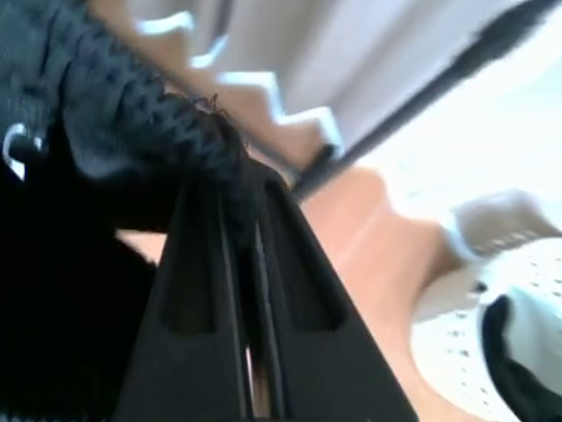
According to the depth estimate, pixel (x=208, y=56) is 4 ft from the camera.
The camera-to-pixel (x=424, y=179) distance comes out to 4 ft.
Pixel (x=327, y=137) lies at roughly 4 ft from the camera.
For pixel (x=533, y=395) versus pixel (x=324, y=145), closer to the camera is pixel (x=533, y=395).
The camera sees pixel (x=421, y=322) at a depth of 4 ft.
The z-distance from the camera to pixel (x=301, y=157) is 4 ft.
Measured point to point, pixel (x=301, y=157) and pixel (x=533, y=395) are 2 ft apart.
